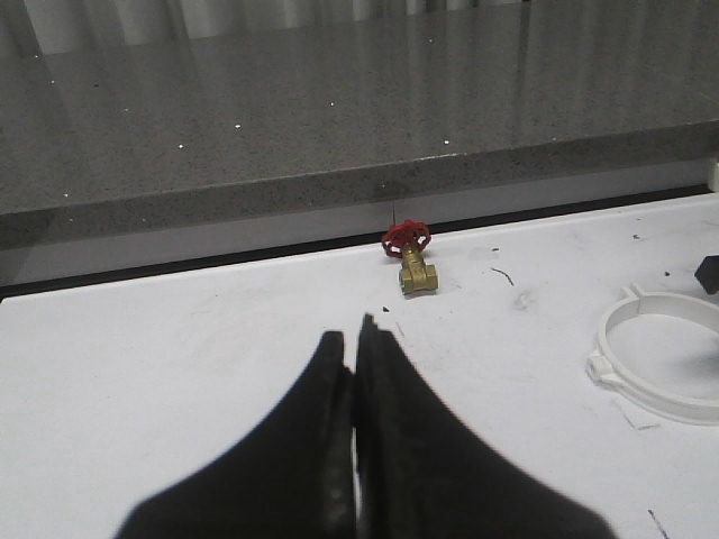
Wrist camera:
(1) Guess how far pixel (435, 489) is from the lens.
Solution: 0.063 m
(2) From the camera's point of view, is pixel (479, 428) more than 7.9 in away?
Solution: yes
